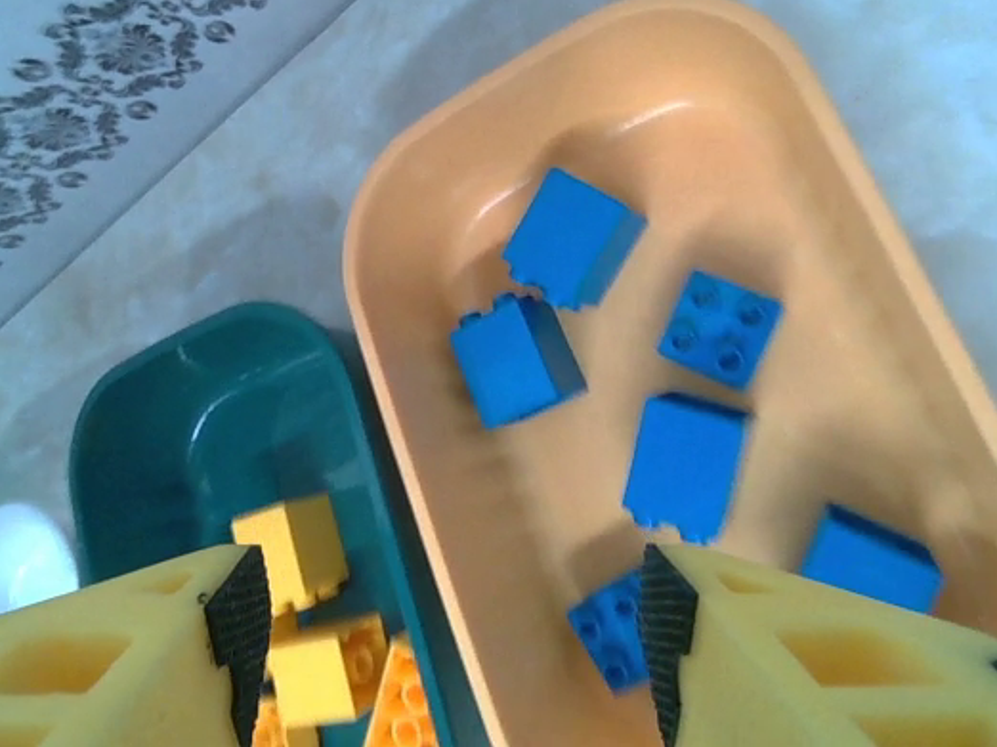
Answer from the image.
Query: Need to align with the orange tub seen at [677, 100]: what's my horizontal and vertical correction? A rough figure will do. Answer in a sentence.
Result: 3 inches to the right and 1 inch up should do it.
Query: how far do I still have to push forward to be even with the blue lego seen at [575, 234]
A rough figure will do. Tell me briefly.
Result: 7 inches forward.
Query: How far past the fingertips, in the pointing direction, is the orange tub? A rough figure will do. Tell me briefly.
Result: The orange tub: 8 inches.
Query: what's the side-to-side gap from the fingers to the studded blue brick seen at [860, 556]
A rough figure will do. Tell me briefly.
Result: 5 inches to the right, roughly.
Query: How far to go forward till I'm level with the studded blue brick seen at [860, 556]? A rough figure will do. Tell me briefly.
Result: 4 inches or so.
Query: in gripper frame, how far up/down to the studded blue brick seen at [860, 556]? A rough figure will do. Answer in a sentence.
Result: The gripper's vertical error to the studded blue brick seen at [860, 556], expressed in its own frame, is 4 inches down.
